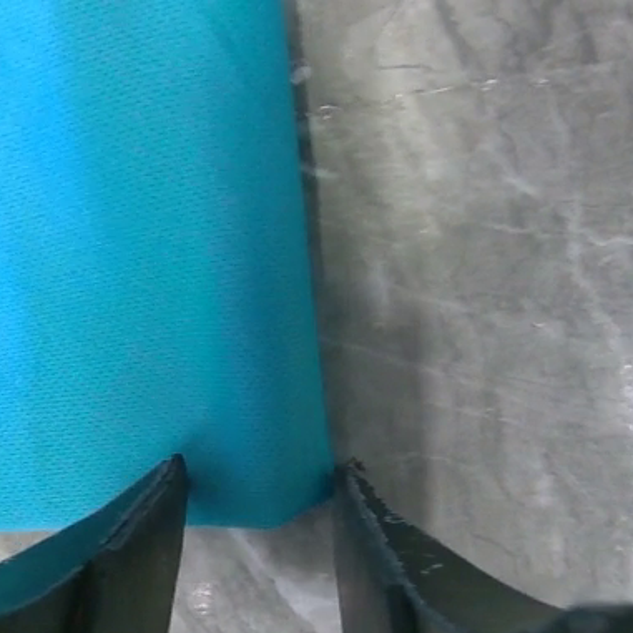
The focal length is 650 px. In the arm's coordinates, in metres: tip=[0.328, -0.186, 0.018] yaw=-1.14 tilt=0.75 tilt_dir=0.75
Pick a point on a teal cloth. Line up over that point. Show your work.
Teal cloth: pixel (34, 273)
Spot straight below the gripper: (259, 480)
Error right in the picture ≈ -0.053 m
Error up in the picture ≈ 0.046 m
Picture right, in the arm's axes = (cos(yaw), sin(yaw)) = (cos(-1.14), sin(-1.14)) = (0.418, -0.909)
Picture up, in the arm's axes = (-sin(yaw), cos(yaw)) = (0.909, 0.418)
Move = error right · picture right + error up · picture up = -0.053 · (0.418, -0.909) + 0.046 · (0.909, 0.418) = (0.020, 0.067) m
Goal = tip + move = (0.328, -0.186) + (0.020, 0.067) = (0.348, -0.119) m
Distance to move = √(0.020² + 0.067²) = 0.070 m
Lined up already (within 0.02 m)? 0.070 ≥ 0.02, so no
